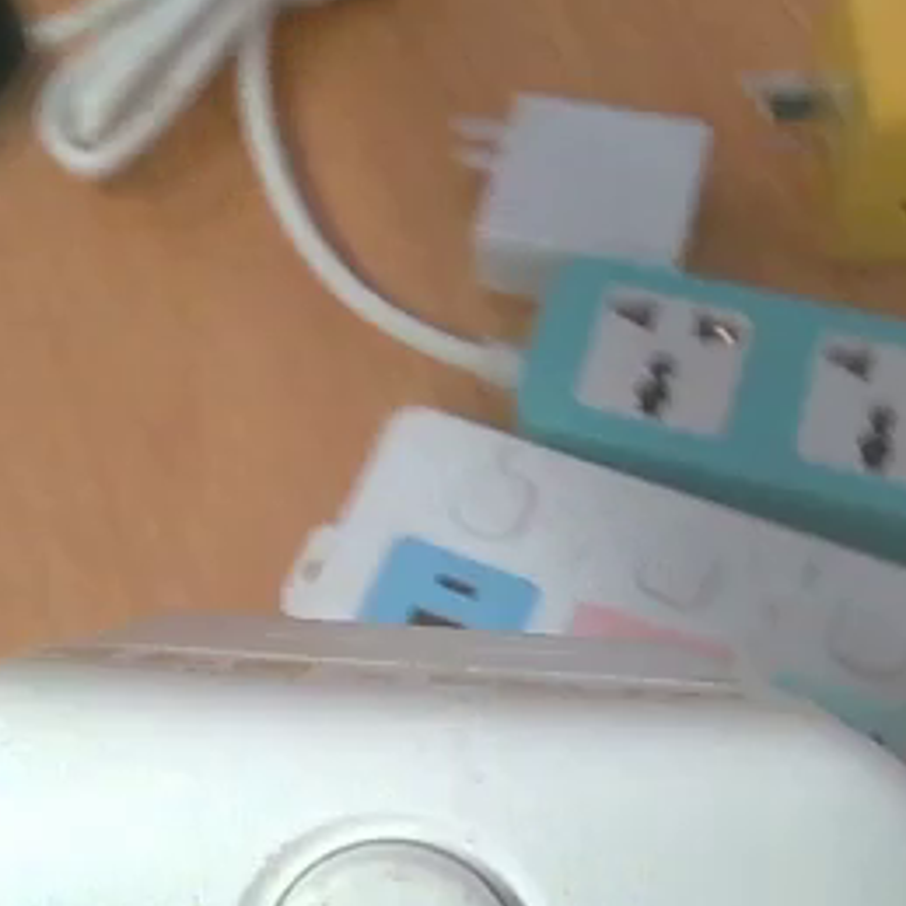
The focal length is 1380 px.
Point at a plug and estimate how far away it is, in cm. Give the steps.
Location: (582, 176)
Edges: (483, 201), (701, 173)
Size in pixels = √((701 - 483)² + (201 - 173)²) = 220 px
Physical size ≈ 5.4 cm
Distance from the camera = focal length · physical size / size in pixels = 1380 · 5.4 / 220 = 33.9 cm
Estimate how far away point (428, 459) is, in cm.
30.6
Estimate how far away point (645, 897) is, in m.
0.065
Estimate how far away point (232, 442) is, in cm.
34.9
